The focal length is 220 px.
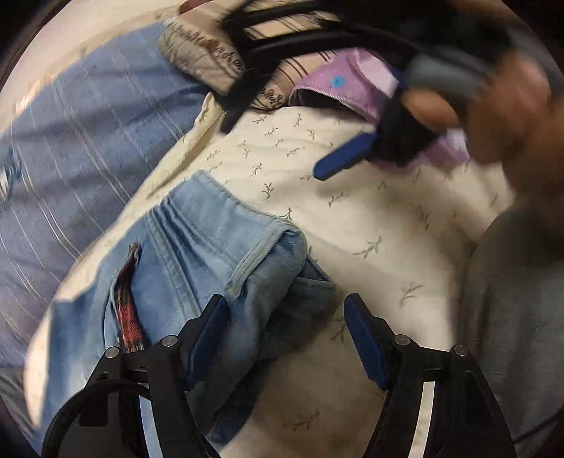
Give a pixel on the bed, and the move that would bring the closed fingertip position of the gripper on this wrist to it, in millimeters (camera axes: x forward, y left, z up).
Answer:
[353,218], offset (4, -44, 46)

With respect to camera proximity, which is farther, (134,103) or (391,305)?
(134,103)

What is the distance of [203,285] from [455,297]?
0.15 metres

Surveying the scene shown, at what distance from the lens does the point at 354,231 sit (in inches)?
5.10

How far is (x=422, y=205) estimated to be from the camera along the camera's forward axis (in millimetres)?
122

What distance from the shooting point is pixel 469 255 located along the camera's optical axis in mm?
95

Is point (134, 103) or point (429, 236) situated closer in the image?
point (429, 236)

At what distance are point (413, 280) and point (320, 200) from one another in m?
0.08

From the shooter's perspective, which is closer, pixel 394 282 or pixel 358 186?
pixel 394 282

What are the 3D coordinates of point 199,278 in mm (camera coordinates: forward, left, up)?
(141, 58, -29)

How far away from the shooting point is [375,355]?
0.07 meters

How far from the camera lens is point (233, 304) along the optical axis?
117 mm

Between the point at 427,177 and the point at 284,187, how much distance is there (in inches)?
4.41

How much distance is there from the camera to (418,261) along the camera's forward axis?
10.6 centimetres

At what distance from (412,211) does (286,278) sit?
0.09 m

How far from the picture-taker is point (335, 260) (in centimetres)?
12.4

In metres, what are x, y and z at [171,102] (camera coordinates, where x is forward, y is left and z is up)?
(0.306, 0.206, 0.246)

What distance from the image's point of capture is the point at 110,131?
0.805 feet
